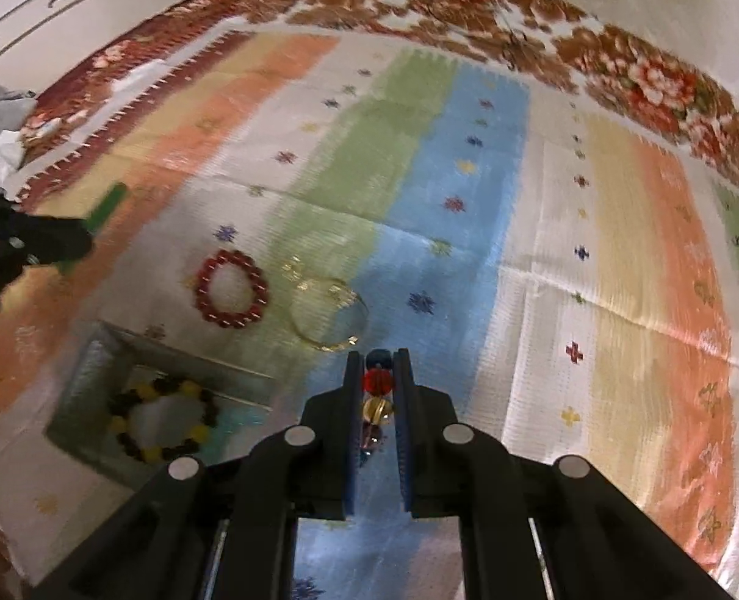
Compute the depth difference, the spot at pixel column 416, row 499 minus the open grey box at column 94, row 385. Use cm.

-13.7cm

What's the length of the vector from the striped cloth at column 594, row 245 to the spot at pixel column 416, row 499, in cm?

37.2cm

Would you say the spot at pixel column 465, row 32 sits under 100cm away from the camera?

yes

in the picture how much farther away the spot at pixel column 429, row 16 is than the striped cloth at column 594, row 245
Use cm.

29.4cm

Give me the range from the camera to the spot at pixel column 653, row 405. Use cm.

25.9cm

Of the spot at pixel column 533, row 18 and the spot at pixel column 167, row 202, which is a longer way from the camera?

the spot at pixel column 533, row 18

